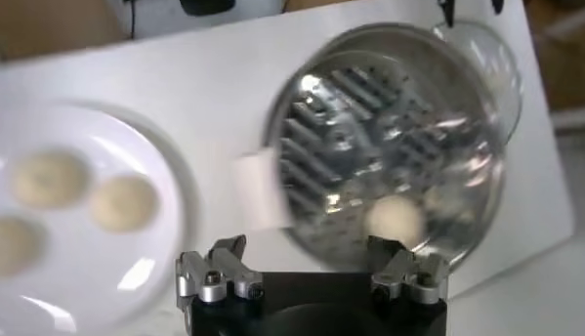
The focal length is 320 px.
**Question:** Compute the depth of the spot at [64, 131] in camera coordinates. Round it.
**Answer:** Close to 0.45 meters.

**Question:** I'd like the distance from the camera to the spot at [492, 134]. Round it.
**Answer:** Around 0.43 meters.

**Question:** Pick the farther one: the spot at [55, 206] or the spot at [566, 217].
**Answer:** It's the spot at [566, 217].

**Question:** how about the spot at [131, 189], is it farther than 0.3 meters from the camera
(yes/no)
**Answer:** Yes

**Question:** The spot at [52, 72] — depth? Round it.
**Answer:** Around 0.46 meters.

**Question:** How much is the distance from the spot at [64, 131] to the spot at [492, 134]? Round it.
**Answer:** ~0.59 meters

**Question:** what is distance between the spot at [566, 217] and the spot at [522, 73]
Round it.
**Answer:** That's roughly 0.34 meters.

**Question:** Where along the depth axis is the spot at [522, 73], counting from the camera? Round it.
**Answer:** 0.69 meters.

